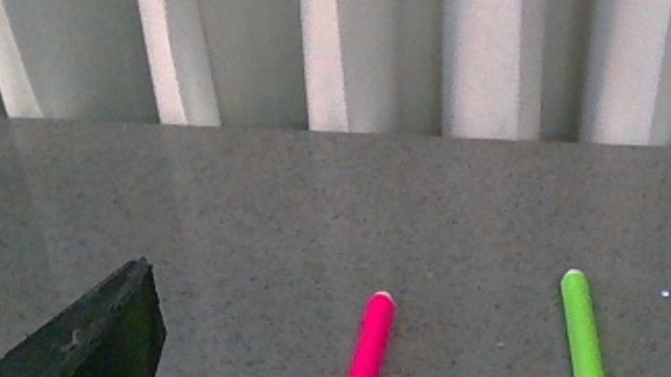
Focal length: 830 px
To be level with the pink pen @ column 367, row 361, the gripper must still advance 22.8 centimetres.
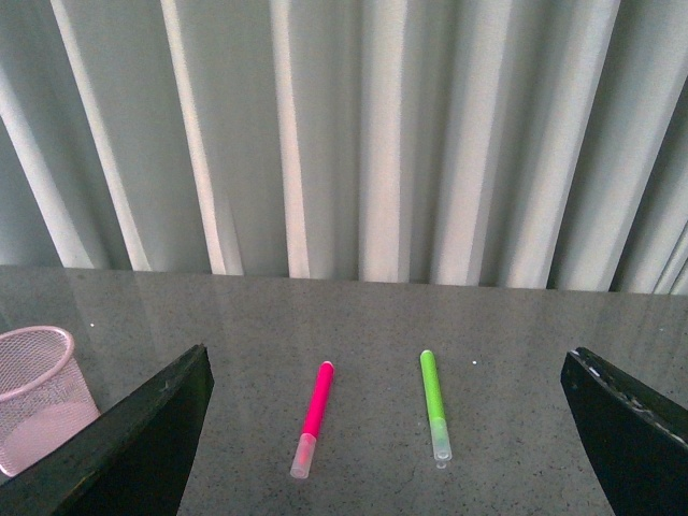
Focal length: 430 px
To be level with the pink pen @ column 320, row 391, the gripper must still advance 23.6 centimetres.
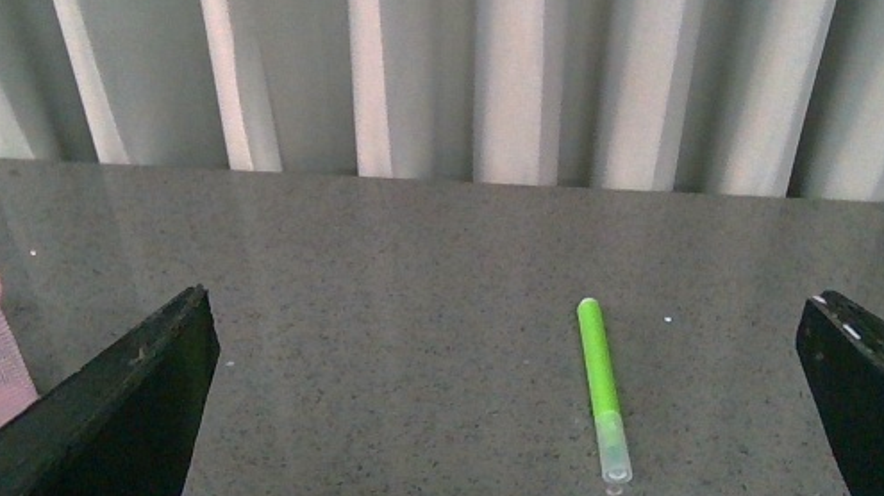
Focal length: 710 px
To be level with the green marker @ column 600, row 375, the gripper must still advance 22.6 centimetres.
